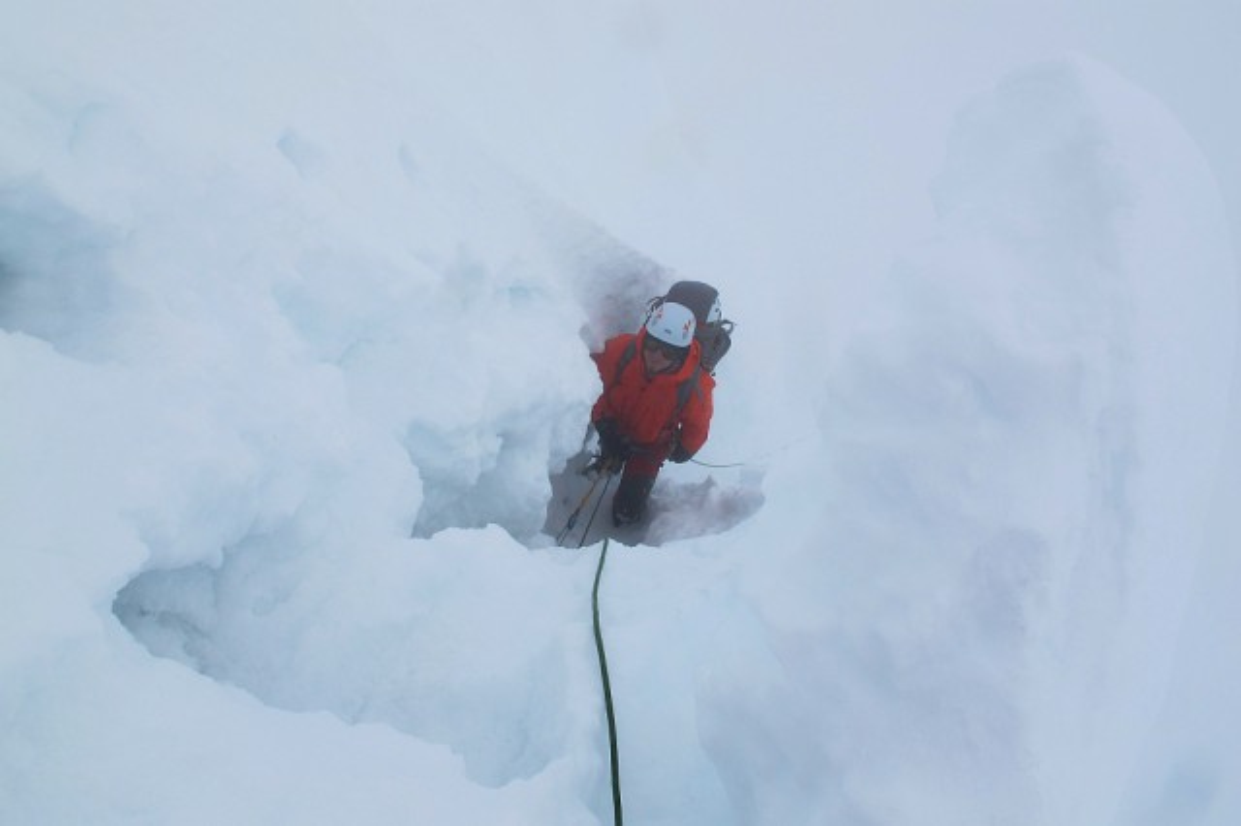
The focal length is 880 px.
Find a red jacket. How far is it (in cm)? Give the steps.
Location: (654, 396)
Edge pixels: (592, 357), (708, 429)
Apparent size = sqrt((708 - 592)^2 + (429 - 357)^2) = 137 px
True size: about 65.2 cm
Distance = focal length * true size / apparent size = 880 * 65.2 / 137 = 418.8 cm
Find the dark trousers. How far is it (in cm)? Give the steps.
Location: (636, 483)
Edge pixels: (617, 524), (654, 446)
Apparent size = sqrt((654 - 617)^2 + (524 - 446)^2) = 86 px
True size: about 43.5 cm
Distance = focal length * true size / apparent size = 880 * 43.5 / 86 = 445.1 cm
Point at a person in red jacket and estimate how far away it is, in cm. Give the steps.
Location: (650, 404)
Edge pixels: (627, 522), (671, 303)
Apparent size = sqrt((671 - 627)^2 + (522 - 303)^2) = 223 px
True size: about 106.5 cm
Distance = focal length * true size / apparent size = 880 * 106.5 / 223 = 420.3 cm
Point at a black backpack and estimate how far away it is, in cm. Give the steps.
Location: (702, 317)
Edge pixels: (677, 282), (724, 355)
Apparent size = sqrt((724 - 677)^2 + (355 - 282)^2) = 87 px
True size: about 45.1 cm
Distance = focal length * true size / apparent size = 880 * 45.1 / 87 = 456.2 cm
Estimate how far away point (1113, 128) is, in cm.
207.1
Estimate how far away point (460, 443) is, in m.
3.111
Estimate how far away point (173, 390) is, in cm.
223.7
